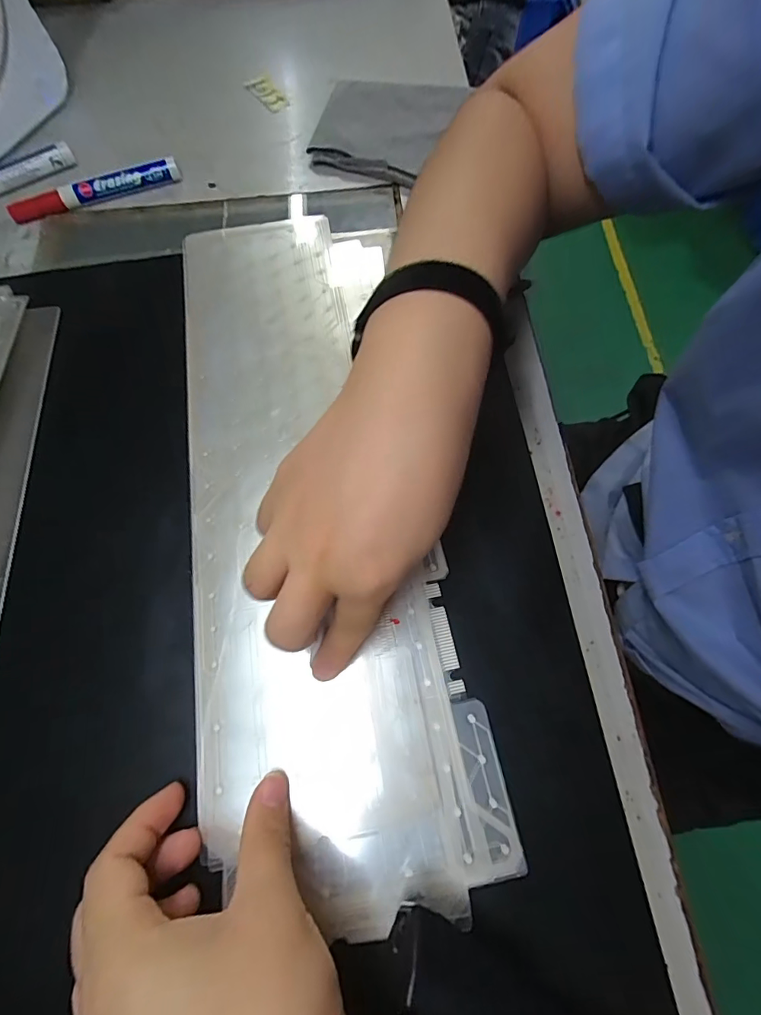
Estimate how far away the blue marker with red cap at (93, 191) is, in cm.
37.4
